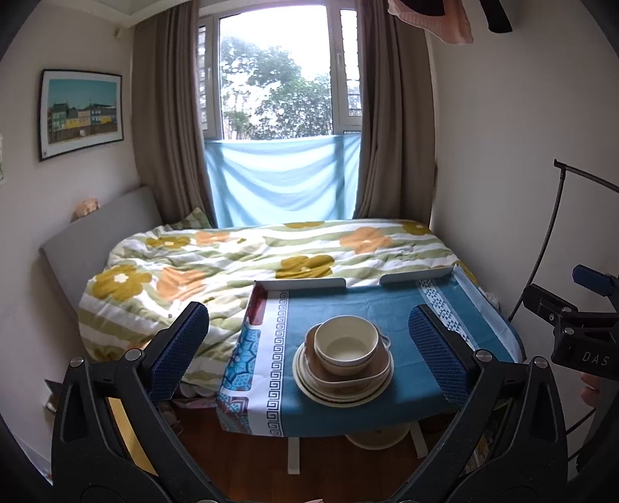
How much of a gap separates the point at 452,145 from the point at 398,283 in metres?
1.043

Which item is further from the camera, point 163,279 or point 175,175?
point 175,175

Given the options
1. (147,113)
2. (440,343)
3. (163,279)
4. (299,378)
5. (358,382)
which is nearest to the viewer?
(440,343)

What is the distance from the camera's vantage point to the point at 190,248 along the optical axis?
127.8 cm

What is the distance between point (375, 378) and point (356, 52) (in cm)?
198.4

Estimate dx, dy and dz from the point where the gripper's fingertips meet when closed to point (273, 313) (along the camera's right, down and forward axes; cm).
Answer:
(-9.8, 17.2, 51.0)

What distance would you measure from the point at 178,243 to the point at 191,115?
0.941 meters

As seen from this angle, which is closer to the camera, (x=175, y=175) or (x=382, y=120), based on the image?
(x=382, y=120)

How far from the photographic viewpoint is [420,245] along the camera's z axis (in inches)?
50.97

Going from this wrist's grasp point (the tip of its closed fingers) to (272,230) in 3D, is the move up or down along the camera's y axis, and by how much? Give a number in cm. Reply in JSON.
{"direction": "up", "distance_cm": 9.0}

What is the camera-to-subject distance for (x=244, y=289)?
3.322 feet

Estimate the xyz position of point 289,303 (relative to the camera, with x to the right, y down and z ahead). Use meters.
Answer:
(-0.054, 0.186, 0.673)

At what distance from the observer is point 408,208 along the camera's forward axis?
1.669 meters

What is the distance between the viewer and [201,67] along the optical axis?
4.505 ft

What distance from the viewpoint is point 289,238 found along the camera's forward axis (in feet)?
4.706

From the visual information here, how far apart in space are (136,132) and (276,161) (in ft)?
3.808

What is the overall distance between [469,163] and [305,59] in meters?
1.385

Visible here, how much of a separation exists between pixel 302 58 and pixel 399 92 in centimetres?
78.2

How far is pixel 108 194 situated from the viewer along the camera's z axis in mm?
1125

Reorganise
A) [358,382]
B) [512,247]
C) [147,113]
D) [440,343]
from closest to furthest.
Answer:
1. [440,343]
2. [358,382]
3. [512,247]
4. [147,113]

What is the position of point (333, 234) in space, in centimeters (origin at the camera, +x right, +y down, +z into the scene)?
(15.6, -3.1, 145.7)

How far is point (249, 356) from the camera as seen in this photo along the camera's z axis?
498 millimetres

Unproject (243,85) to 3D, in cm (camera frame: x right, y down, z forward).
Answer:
(-50.2, -119.5, 151.9)

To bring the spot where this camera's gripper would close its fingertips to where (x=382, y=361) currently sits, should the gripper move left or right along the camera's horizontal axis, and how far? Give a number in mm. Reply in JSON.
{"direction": "right", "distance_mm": 139}

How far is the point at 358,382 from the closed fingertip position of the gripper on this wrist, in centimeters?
32.5

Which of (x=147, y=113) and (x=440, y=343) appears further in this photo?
(x=147, y=113)

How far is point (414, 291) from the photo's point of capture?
681 millimetres
